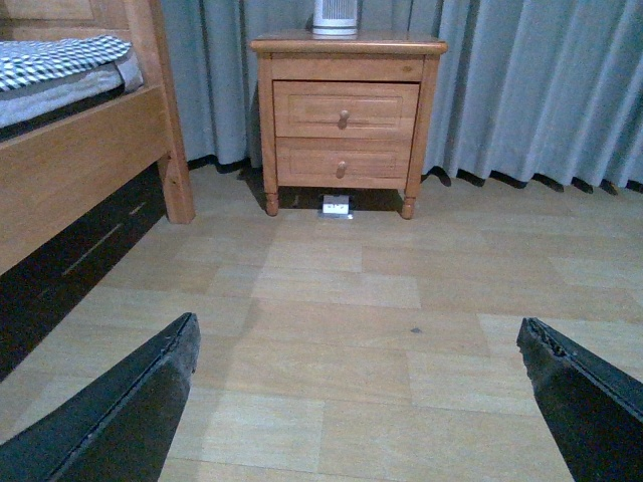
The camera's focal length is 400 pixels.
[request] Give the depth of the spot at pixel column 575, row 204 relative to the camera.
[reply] About 52.9 inches
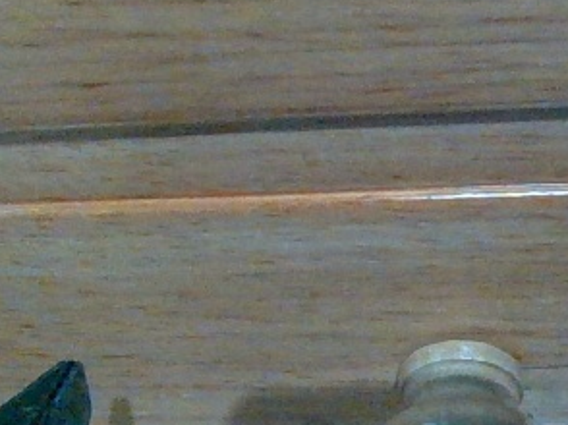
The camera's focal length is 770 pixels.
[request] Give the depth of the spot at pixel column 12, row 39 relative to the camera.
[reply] About 3.5 inches
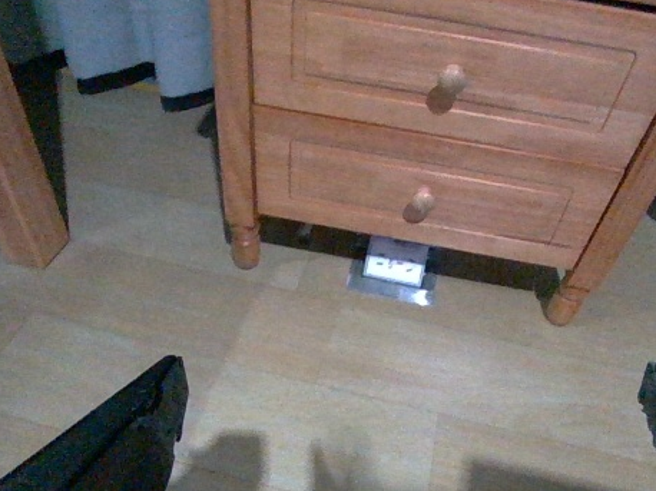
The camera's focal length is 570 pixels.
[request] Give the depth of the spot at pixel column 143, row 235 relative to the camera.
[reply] About 32.2 inches
